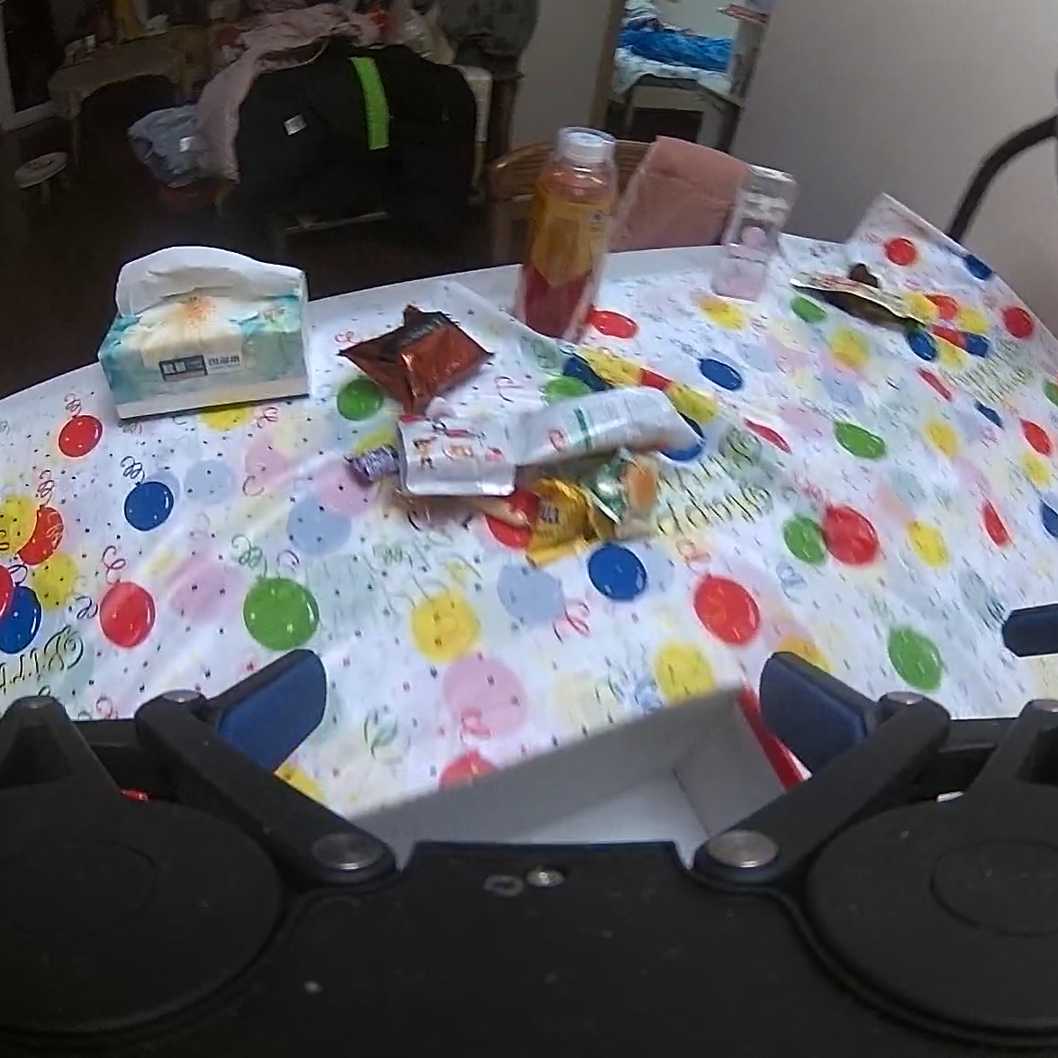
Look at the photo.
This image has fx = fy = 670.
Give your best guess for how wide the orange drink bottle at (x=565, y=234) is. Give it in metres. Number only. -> 0.06
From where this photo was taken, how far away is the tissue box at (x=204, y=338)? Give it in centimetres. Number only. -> 42
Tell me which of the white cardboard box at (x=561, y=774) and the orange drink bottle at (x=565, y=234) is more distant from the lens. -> orange drink bottle
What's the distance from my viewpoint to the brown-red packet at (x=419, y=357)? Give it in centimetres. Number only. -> 47
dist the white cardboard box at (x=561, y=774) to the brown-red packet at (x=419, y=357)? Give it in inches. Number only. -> 13
